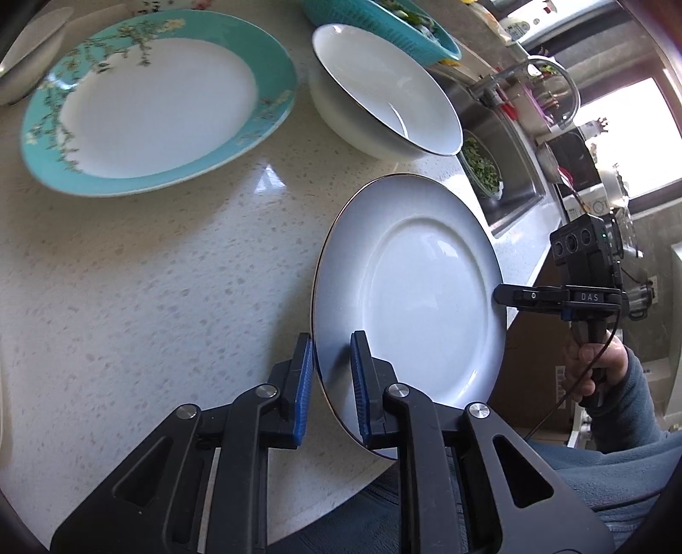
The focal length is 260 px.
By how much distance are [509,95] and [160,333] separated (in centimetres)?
138.9

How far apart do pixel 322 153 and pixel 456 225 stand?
11.9 centimetres

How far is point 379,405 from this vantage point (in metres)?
0.07

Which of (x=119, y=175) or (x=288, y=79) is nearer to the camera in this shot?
(x=119, y=175)

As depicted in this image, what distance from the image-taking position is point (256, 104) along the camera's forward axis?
0.15m

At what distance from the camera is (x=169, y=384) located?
0.11 meters

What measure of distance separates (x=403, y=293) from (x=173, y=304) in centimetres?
13.5

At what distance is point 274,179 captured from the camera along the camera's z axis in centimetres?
15.8

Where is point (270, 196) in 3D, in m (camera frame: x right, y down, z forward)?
(-0.039, -0.049, 0.154)

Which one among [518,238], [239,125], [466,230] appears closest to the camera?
[239,125]

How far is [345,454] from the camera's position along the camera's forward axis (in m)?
0.15

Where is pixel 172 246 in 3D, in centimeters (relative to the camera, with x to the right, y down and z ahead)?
(-8.6, -1.6, 12.2)

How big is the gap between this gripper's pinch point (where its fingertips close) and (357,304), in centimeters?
2.5

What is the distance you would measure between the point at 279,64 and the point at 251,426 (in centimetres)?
23.3

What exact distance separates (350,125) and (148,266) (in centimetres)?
16.1

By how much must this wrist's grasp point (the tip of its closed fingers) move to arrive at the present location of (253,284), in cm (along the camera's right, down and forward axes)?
(-4.4, -3.0, 1.1)

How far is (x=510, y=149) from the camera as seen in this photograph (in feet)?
2.55

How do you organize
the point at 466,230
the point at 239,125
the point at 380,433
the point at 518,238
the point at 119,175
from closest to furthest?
the point at 380,433
the point at 119,175
the point at 239,125
the point at 466,230
the point at 518,238

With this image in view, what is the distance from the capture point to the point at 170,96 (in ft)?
0.40

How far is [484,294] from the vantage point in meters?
0.21

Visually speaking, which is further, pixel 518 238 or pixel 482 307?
pixel 518 238

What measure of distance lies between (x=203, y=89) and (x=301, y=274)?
150mm

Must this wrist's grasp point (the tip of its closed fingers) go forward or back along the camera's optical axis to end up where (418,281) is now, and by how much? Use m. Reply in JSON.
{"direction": "forward", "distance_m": 0.041}

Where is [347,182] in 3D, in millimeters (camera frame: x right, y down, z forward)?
(10, -70, 187)

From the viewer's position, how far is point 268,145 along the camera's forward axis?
15.9 centimetres

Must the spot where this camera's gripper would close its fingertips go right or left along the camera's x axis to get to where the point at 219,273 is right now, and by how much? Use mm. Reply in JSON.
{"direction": "left", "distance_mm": 61}

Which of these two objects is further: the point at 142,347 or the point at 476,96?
the point at 476,96
